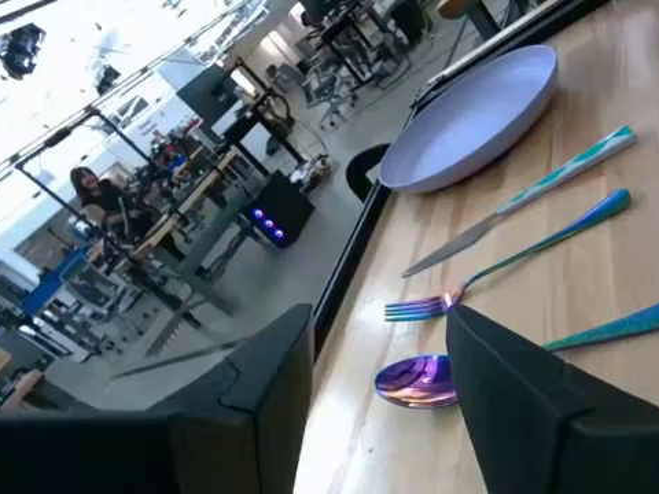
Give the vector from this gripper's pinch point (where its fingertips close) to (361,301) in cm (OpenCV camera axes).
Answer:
(2.0, 3.7, 35.5)

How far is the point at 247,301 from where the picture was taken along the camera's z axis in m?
3.419

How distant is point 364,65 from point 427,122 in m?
4.868

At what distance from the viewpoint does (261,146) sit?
474.3cm

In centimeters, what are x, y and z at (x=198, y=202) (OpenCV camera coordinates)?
(-98.5, -33.7, 339.2)

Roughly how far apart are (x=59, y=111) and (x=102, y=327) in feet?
6.929

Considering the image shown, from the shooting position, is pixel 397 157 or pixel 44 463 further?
pixel 397 157

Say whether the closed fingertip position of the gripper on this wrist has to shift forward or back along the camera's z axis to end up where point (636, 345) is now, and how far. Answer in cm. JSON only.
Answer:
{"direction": "forward", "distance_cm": 11.5}

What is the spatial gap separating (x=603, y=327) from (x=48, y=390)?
4.565m

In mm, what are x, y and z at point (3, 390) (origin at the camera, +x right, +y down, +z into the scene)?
(-2697, 1188, 3738)

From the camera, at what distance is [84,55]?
14.407 feet

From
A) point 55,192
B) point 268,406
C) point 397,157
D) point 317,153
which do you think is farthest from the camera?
point 317,153

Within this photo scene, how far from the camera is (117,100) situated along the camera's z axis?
14.312 ft

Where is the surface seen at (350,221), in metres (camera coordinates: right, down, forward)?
(0.153, -0.180, 3.146)

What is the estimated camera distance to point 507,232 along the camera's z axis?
14.52 inches

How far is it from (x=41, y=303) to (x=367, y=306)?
465.3 cm

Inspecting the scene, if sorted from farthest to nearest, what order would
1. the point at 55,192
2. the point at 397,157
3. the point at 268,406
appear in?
the point at 55,192, the point at 397,157, the point at 268,406

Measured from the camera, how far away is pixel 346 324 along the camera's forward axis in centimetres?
45.3

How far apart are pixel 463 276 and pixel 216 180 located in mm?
3391

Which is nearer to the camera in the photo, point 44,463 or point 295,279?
point 44,463

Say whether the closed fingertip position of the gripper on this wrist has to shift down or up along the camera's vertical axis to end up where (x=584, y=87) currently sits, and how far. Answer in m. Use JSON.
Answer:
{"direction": "up", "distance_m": 0.185}

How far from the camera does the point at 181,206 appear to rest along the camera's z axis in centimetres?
324.5

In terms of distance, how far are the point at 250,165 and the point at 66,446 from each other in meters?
4.071

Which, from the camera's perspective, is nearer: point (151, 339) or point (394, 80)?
point (151, 339)

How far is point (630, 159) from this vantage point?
0.322 meters

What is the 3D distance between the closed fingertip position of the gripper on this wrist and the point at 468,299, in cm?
25.6

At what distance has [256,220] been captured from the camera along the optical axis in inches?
139.93
